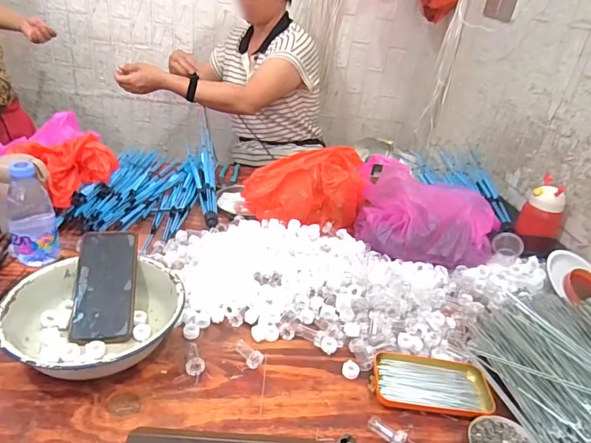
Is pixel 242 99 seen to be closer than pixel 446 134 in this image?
Yes

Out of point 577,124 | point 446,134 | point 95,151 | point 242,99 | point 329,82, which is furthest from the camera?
point 329,82

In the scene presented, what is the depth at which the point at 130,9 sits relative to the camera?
1609 millimetres

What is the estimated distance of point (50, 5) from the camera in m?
1.58

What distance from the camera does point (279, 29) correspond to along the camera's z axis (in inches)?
53.61

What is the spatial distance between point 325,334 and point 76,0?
5.233 ft

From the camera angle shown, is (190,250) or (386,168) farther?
(386,168)

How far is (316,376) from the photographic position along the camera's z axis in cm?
56.5

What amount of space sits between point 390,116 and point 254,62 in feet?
2.52

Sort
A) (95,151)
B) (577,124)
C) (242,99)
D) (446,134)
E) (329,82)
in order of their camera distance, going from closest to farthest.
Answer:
1. (95,151)
2. (577,124)
3. (242,99)
4. (446,134)
5. (329,82)

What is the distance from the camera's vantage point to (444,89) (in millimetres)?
1470

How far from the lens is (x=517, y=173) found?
1098 millimetres

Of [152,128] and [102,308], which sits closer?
[102,308]

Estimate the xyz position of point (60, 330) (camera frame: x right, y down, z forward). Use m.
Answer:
(-0.309, 0.143, 0.571)

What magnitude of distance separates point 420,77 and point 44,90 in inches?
59.51

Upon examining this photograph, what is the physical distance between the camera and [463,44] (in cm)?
138.5

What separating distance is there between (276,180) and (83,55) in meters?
1.26

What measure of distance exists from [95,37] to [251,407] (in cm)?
162.5

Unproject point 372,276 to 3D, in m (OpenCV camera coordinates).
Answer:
(0.124, 0.088, 0.700)

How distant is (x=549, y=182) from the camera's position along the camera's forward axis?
91.4 cm

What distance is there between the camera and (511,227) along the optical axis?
949 millimetres

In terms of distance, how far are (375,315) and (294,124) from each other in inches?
35.25

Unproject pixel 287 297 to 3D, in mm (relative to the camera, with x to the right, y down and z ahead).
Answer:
(-12, 117, 668)
